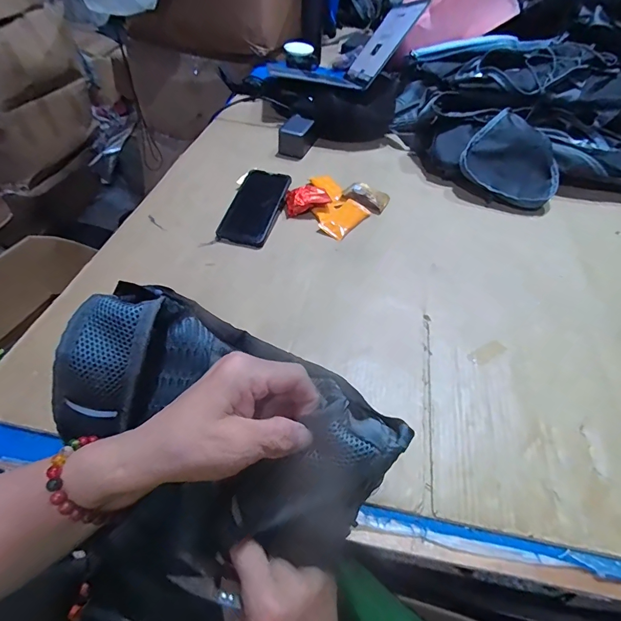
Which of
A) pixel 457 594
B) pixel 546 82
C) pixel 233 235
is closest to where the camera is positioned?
pixel 233 235

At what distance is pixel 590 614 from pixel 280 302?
1.01 metres

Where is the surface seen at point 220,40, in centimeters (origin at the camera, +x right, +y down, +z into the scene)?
(-28.8, -86.8, 125.4)

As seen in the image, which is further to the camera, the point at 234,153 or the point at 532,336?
the point at 234,153

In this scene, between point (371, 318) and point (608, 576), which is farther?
point (371, 318)

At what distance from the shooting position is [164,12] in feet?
3.71

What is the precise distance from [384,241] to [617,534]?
1.456 feet

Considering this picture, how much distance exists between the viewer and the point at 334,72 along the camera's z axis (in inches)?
46.72

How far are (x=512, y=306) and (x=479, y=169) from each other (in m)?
0.30

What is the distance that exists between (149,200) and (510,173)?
641 millimetres

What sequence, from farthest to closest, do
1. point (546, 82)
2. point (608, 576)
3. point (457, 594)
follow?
point (457, 594), point (546, 82), point (608, 576)

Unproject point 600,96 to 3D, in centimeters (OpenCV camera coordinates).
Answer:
(59.0, -43.5, 79.6)

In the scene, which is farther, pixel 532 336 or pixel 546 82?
pixel 546 82

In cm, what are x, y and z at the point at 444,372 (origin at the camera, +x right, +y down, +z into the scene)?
(15.8, 7.3, 46.3)

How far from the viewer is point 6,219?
1337 millimetres

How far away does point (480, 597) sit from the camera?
934 mm

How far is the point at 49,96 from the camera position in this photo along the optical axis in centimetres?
185.1

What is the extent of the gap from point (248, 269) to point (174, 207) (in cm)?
18.8

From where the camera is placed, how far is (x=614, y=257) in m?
0.61

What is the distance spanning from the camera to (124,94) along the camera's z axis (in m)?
2.15

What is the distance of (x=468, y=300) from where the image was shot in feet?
1.82

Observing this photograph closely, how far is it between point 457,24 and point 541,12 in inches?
11.18

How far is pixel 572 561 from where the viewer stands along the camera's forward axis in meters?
0.33
